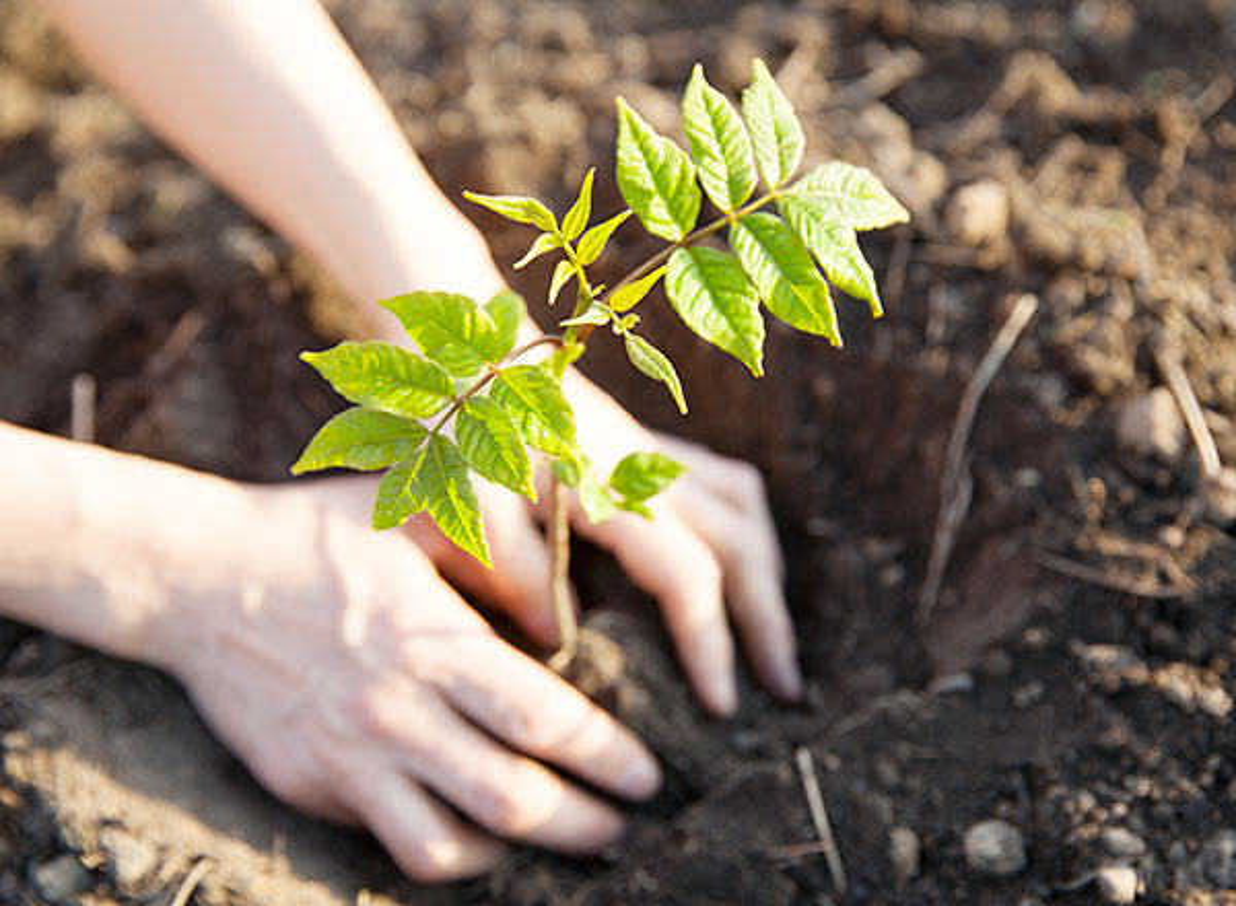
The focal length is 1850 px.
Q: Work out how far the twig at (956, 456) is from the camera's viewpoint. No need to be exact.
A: roughly 71 centimeters
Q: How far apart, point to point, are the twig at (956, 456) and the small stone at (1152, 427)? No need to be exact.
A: roughly 7 centimeters
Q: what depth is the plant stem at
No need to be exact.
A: roughly 64 centimeters
